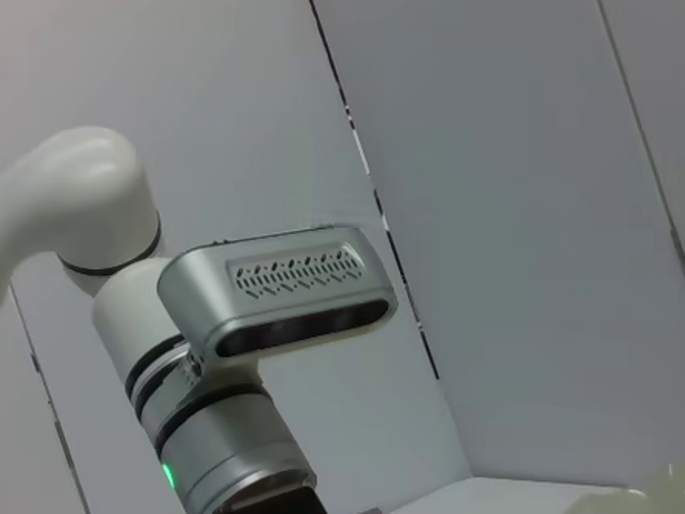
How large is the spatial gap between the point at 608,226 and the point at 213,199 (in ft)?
1.373

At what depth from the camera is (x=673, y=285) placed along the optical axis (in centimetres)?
71.1

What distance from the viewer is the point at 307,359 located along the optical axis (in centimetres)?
99.1

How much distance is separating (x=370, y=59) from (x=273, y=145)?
0.138 meters

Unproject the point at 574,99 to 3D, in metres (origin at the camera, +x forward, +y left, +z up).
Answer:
(0.747, -0.184, 0.124)

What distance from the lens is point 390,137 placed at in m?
0.994

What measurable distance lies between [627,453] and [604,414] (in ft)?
0.124

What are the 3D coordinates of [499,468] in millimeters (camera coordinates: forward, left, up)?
(987, -168, -226)

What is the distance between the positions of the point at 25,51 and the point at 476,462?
0.634 metres

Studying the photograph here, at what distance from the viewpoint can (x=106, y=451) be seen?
89.8 cm

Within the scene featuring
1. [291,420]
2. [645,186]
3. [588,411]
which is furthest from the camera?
[291,420]

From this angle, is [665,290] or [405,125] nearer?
[665,290]

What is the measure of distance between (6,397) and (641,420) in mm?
573

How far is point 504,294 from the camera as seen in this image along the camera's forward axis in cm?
89.5

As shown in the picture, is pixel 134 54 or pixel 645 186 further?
pixel 134 54

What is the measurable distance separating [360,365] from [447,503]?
17.3 centimetres

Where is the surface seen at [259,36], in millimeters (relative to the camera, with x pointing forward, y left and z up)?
(1029, 90, 239)

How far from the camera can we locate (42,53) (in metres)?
0.937

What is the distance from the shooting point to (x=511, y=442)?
3.129ft

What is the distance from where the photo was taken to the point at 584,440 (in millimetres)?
853

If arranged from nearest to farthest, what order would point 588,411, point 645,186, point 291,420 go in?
point 645,186 → point 588,411 → point 291,420

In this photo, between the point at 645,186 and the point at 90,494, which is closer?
the point at 645,186

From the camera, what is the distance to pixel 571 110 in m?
0.754
